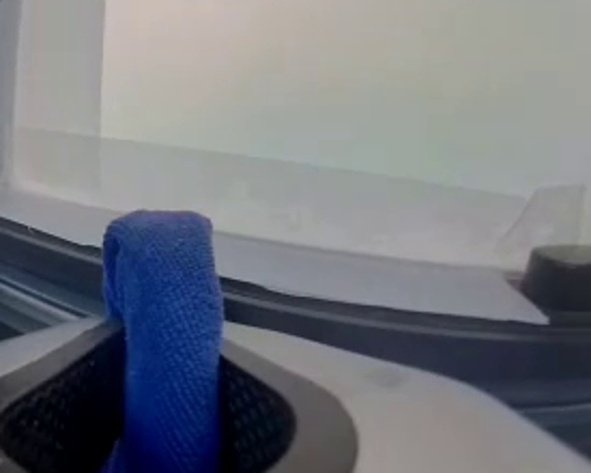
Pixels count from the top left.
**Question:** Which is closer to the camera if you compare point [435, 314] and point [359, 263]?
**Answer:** Closer: point [435, 314]

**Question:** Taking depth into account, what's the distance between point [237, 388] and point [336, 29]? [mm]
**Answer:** approx 160 mm

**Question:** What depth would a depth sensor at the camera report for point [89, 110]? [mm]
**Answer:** Estimated at 161 mm.

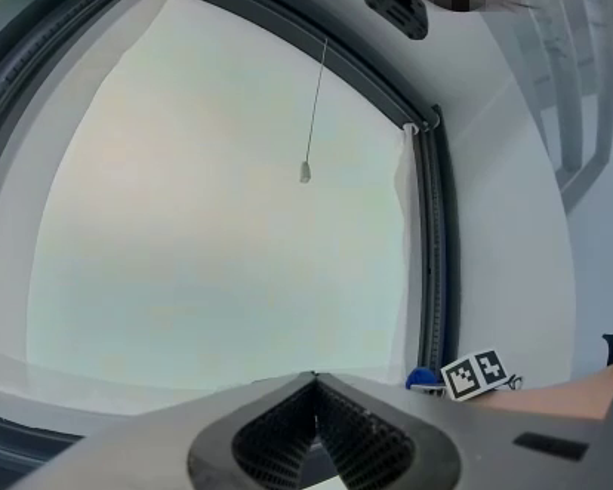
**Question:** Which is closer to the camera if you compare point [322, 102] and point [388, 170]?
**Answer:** Closer: point [322, 102]

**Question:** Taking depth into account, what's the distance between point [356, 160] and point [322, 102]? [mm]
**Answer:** approx 147 mm

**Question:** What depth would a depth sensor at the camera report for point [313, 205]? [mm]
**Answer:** Estimated at 386 mm.

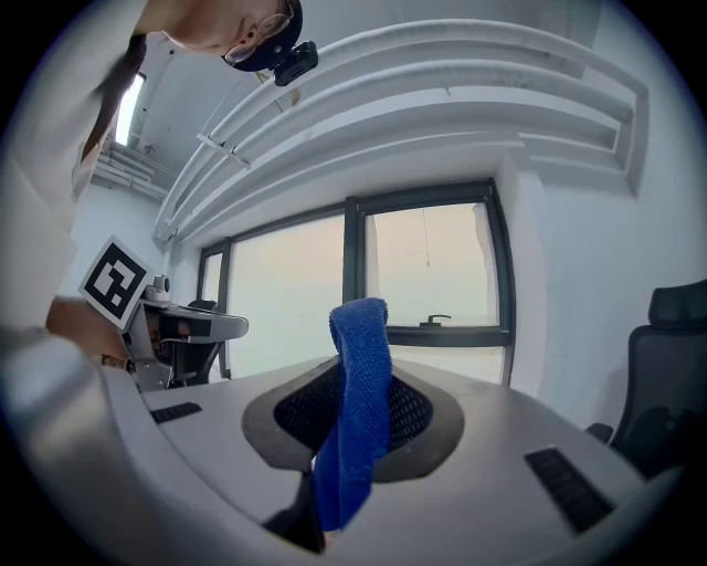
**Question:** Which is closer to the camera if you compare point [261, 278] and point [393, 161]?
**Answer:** Closer: point [393, 161]

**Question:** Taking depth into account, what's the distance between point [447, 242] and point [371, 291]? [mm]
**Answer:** approx 550 mm

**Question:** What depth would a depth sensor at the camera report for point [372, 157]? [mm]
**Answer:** Estimated at 736 mm.

